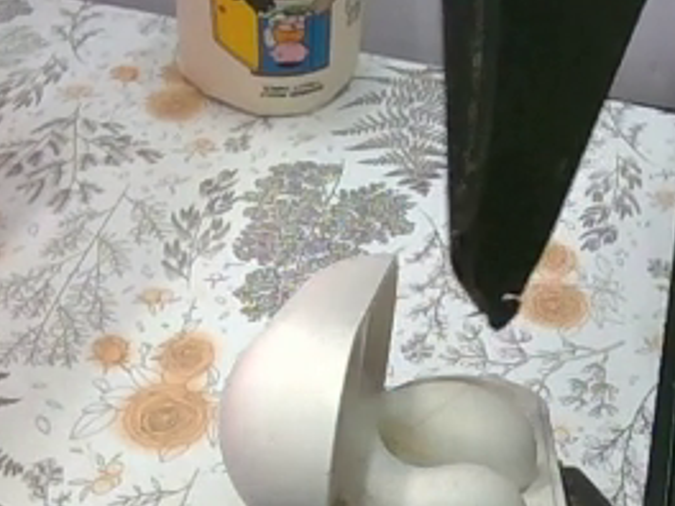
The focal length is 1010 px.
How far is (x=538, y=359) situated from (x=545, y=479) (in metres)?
0.427

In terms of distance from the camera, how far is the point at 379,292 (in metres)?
0.109

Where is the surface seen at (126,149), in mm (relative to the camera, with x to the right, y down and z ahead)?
(-132, -64, 673)

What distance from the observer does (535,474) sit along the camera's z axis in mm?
110

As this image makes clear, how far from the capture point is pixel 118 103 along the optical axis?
2.341 ft

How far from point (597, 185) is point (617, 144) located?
52mm

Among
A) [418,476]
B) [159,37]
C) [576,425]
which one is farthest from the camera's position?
[159,37]

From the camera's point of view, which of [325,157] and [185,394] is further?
[325,157]

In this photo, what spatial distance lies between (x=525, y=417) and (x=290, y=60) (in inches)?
22.76

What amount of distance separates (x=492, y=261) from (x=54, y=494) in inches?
15.27

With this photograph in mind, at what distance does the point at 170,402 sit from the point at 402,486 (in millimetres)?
421

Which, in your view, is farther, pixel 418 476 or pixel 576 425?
pixel 576 425

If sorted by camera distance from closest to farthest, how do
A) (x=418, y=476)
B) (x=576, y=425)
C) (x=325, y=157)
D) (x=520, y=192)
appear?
(x=418, y=476), (x=520, y=192), (x=576, y=425), (x=325, y=157)

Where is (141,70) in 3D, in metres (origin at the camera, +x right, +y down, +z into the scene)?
(-0.135, -0.127, 0.747)

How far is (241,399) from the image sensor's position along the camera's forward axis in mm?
98

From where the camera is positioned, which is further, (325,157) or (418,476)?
(325,157)

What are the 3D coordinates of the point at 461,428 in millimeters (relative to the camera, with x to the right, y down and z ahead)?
(14, 19, 109)

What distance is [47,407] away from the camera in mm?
503

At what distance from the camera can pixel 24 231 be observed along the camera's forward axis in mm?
609

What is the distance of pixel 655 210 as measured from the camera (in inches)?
24.72

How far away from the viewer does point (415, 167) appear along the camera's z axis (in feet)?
2.173

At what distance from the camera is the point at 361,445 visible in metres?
0.101

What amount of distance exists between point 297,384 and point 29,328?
47.8 cm
